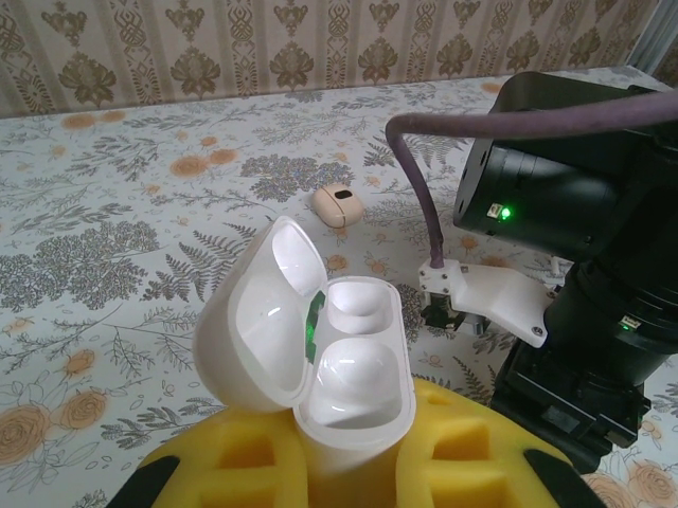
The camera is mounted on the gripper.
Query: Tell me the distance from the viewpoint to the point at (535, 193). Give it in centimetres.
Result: That's 16.5 cm.
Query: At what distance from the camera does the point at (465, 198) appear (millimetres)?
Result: Looks like 184 mm.
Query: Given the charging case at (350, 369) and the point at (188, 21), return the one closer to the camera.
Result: The charging case at (350, 369) is in front.
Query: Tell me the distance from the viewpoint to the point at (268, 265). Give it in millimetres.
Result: Approximately 86 mm.
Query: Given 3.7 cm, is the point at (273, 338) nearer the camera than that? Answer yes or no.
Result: no
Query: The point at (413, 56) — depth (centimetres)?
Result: It's 68.1 cm away.
